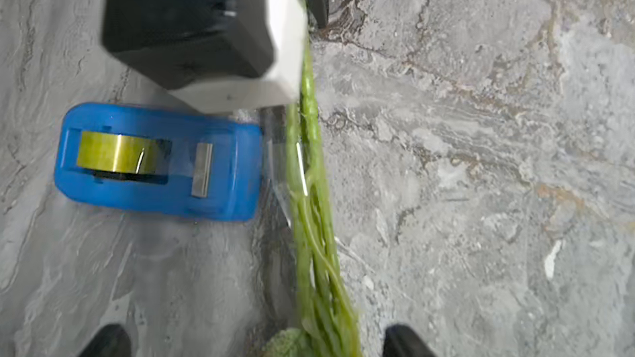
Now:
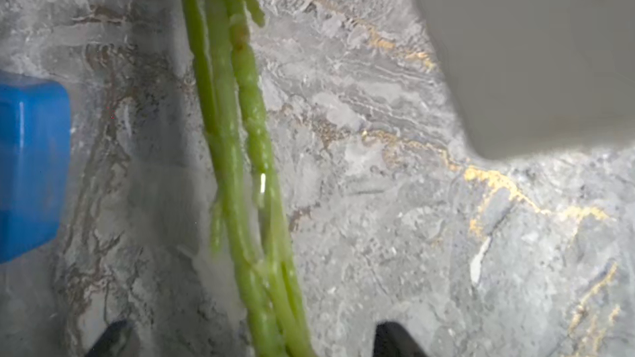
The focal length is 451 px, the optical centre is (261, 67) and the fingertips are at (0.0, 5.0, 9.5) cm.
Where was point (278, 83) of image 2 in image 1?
[389, 122]
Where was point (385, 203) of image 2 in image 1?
[470, 209]
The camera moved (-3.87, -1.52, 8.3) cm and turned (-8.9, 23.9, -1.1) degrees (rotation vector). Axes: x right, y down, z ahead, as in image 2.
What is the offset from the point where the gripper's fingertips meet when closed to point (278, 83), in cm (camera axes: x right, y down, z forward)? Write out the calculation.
Same point in image 1: (389, 122)
Lens distortion: small
Without the rotation = (389, 122) rotated by (8.9, -23.9, 1.1) degrees = (196, 51)
Disparity in x = 196 - 278 = -82 px
Pixels from centre = 196 - 261 = -65 px
Depth = (focal length · move right - pixels from centre · move ahead) / disparity = (451 · (-3.87) - (-65) · 8.3) / (-82) = (-1745.37 - (-539.5)) / (-82) = -1205.87 / (-82) = 14.7 cm
Right of the camera = (x - centre x) · depth / focal length = (278 - 261) · 14.7 / 451 = 0.6 cm
Down from the camera = (y - centre y) · depth / focal length = (83 - 67) · 14.7 / 451 = 0.5 cm
From the fingertips = (right, down, depth) - fingertips = (0.6, 0.5, 14.7) - (0.0, 5.0, 9.5) = (0.6, -4.5, 5.2) cm
If I closed now, would that point be between the fingertips? no
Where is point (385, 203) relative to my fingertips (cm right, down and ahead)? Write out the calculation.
Same point in image 1: (470, 209)
Lens distortion: small
Without the rotation = (470, 209) rotated by (8.9, -23.9, 1.1) degrees = (263, 127)
Disparity in x = 263 - 385 = -122 px
Pixels from centre = 263 - 261 = 2 px
Depth = (focal length · move right - pixels from centre · move ahead) / disparity = (451 · (-3.87) - 2 · 8.3) / (-122) = (-1745.37 - 16.6) / (-122) = -1761.97 / (-122) = 14.4 cm
Right of the camera ≈ 4.0 cm
Down from the camera ≈ 4.1 cm
From the fingertips = (right, down, depth) - fingertips = (4.0, 4.1, 14.4) - (0.0, 5.0, 9.5) = (4.0, -0.9, 4.9) cm
If I closed now, would that point be between the fingertips? no
